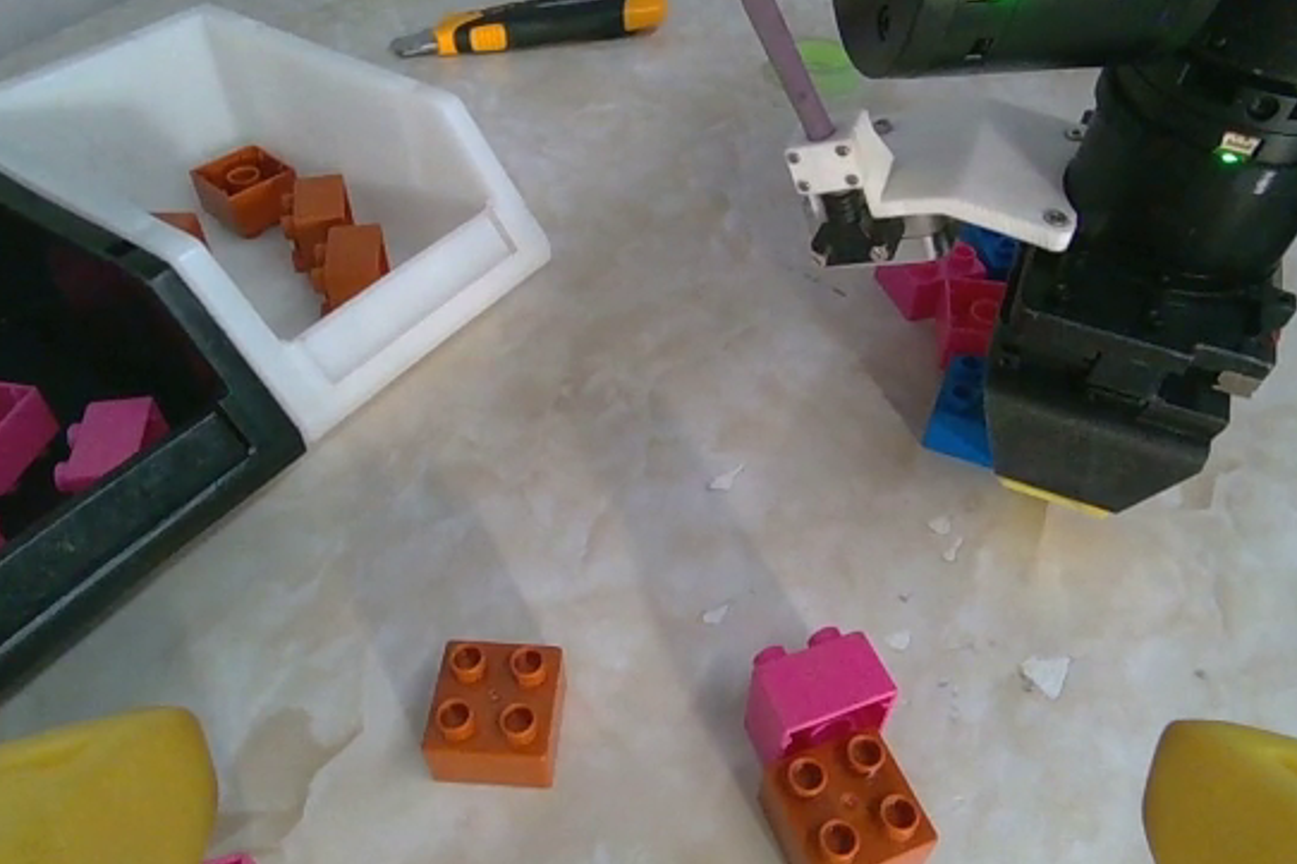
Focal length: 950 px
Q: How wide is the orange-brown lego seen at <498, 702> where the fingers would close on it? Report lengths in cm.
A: 3.2 centimeters
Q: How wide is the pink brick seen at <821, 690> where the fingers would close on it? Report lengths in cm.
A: 2.2 centimeters
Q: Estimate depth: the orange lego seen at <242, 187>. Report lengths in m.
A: 0.394 meters
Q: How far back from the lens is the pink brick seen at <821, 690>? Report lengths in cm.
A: 23.2 centimeters
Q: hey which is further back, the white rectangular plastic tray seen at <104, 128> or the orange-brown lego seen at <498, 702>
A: The white rectangular plastic tray
